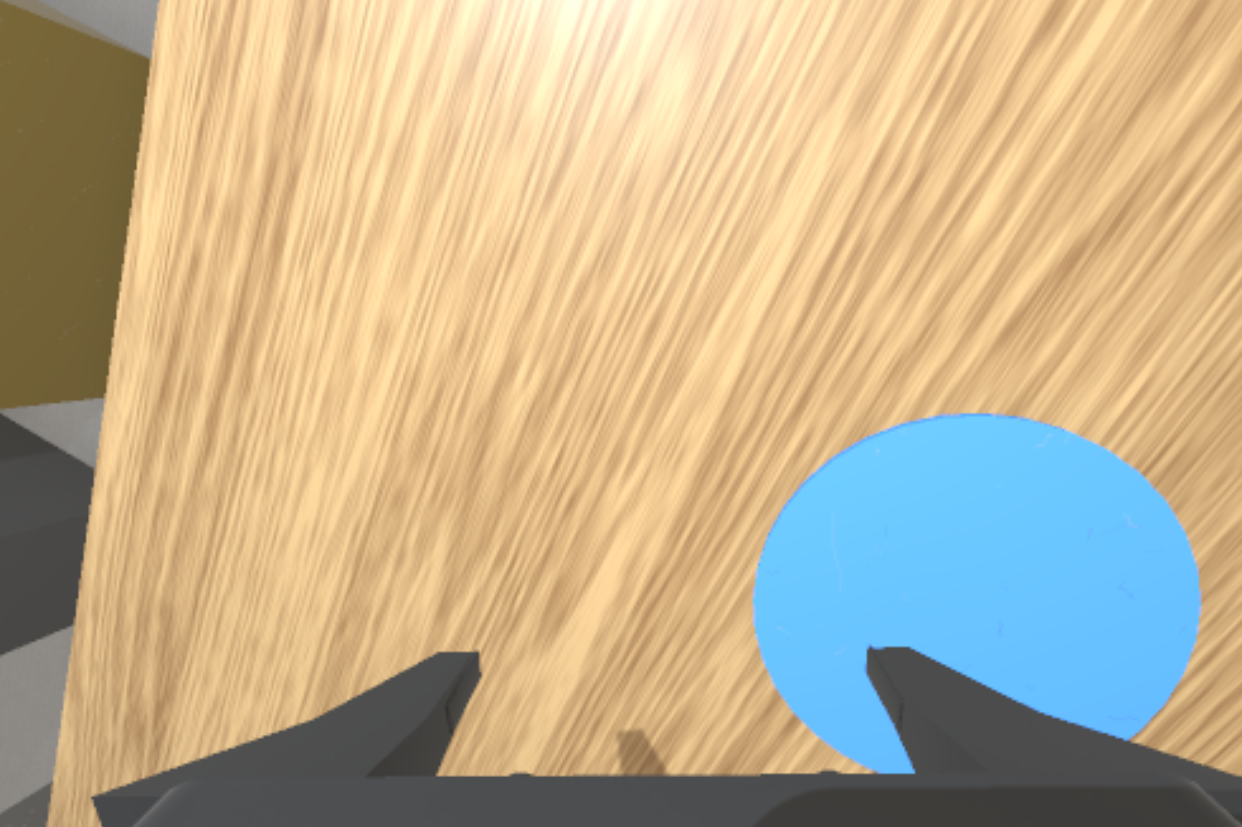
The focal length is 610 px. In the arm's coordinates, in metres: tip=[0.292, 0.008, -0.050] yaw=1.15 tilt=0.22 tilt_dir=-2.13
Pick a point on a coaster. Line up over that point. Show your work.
Coaster: pixel (977, 579)
Spot straight below the gripper: (705, 574)
Gap right in the picture ≈ 0.066 m
Gap up in the picture ≈ 0.006 m
Picture right, in the arm's axes = (cos(yaw), sin(yaw)) = (cos(1.15), sin(1.15)) = (0.408, 0.913)
Picture up, in the arm's axes = (-sin(yaw), cos(yaw)) = (-0.913, 0.408)
Move = gap right * picture right + gap up * picture up = 0.066 * (0.408, 0.913) + 0.006 * (-0.913, 0.408) = (0.021, 0.063) m
Target = tip + move = (0.292, 0.008) + (0.021, 0.063) = (0.313, 0.071) m
Distance to move = sqrt(0.021^2 + 0.063^2) = 0.066 m
Lined up already (within 0.02 m)? 0.066 >= 0.02, so no
